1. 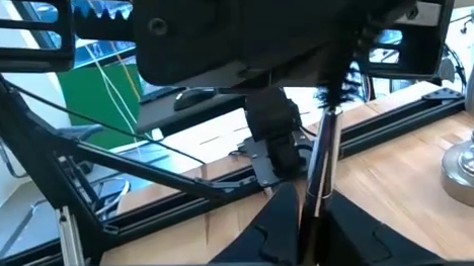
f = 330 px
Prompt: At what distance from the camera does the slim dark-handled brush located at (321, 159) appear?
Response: about 84 mm

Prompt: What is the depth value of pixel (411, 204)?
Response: about 437 mm

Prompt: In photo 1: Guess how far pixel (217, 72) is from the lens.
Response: about 92 mm

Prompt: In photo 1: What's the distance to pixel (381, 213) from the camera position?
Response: about 443 mm

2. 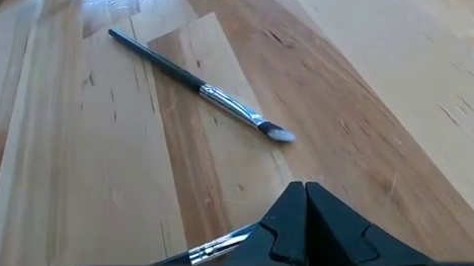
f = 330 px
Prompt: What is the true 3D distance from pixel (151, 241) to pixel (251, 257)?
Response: about 82 mm

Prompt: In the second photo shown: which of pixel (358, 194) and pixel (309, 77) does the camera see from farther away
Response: pixel (309, 77)

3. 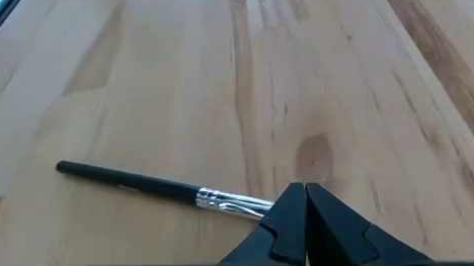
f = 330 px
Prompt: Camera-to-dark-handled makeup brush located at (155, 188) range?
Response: about 149 mm

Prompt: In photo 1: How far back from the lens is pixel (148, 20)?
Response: about 97 mm

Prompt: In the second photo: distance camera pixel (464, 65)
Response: about 129 mm

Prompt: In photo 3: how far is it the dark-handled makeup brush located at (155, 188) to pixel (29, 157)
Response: about 91 mm

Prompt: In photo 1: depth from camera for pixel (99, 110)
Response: about 2811 mm

